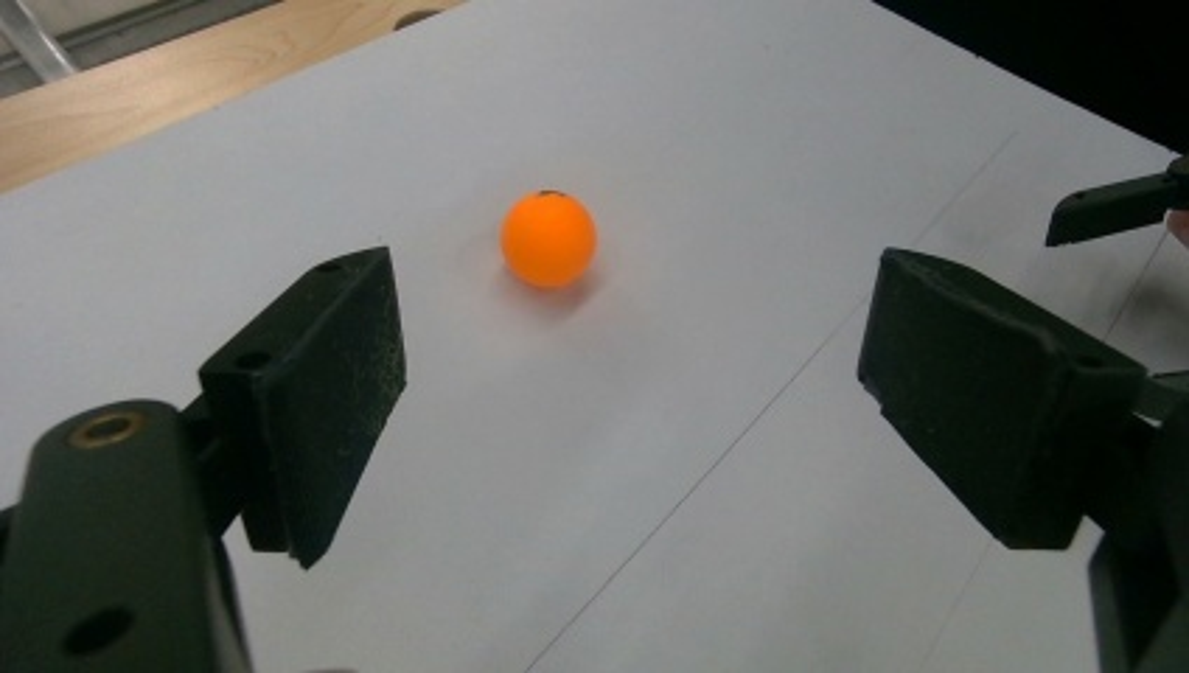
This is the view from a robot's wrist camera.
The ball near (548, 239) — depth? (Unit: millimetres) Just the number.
240
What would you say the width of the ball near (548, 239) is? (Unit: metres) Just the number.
0.040
